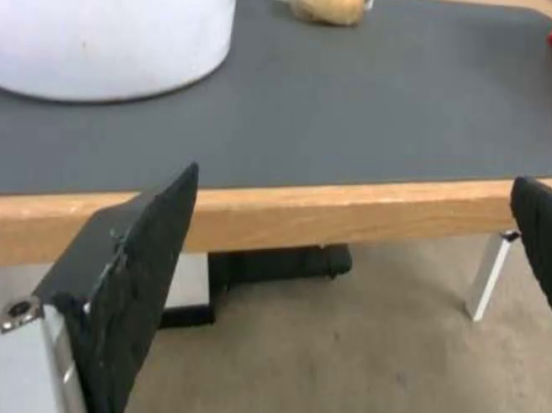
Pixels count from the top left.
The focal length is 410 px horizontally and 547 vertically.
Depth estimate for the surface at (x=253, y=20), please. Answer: 44.7 centimeters
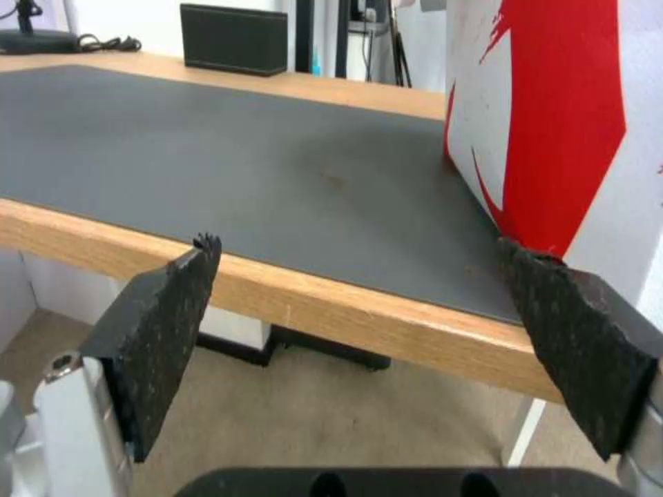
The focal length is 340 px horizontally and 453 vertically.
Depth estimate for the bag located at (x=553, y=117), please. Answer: 16.3 centimeters
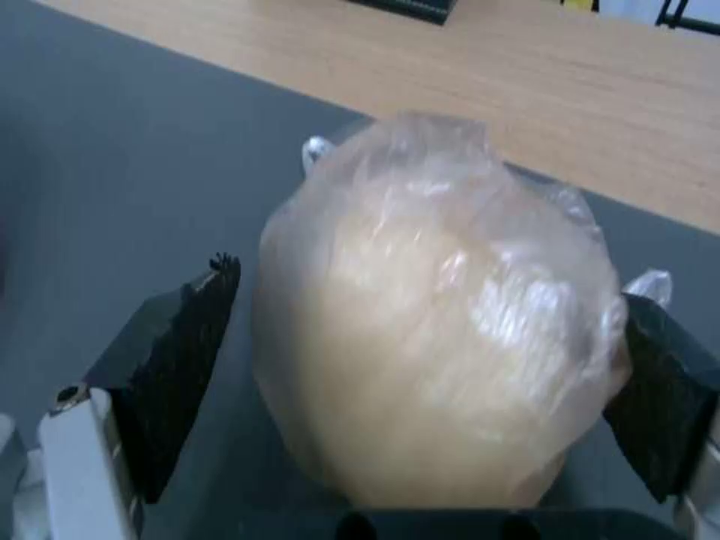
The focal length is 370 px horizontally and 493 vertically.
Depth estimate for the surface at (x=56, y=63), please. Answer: 21.3 centimeters
